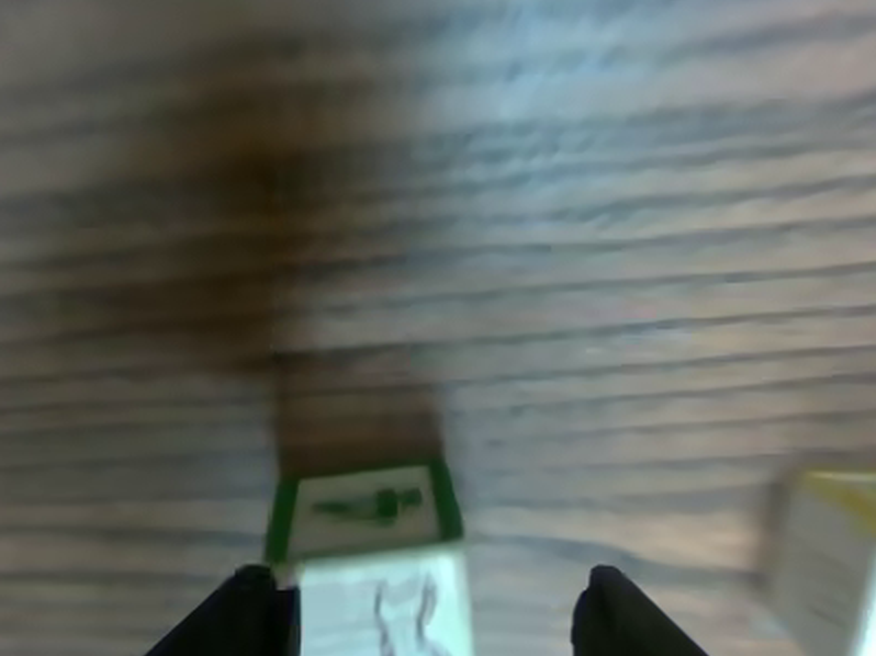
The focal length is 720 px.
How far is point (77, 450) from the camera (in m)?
0.123
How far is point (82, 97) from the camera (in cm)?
10.6
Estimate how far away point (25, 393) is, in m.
0.119
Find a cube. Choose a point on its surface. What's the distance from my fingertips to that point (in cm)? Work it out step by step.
Where the fingertips would meet: pixel (405, 607), depth ≈ 9.5 cm
Cube: pixel (363, 525), depth ≈ 10.7 cm
Forward = object depth - fingertip depth = 10.7 - 9.5 = 1.2 cm
Right of the fingertips ≈ -0.6 cm
Down from the fingertips ≈ -0.8 cm
Straight-line distance = √(forward² + right² + down²) = √(1.2² + (-0.6)² + (-0.8)²) = 1.6 cm
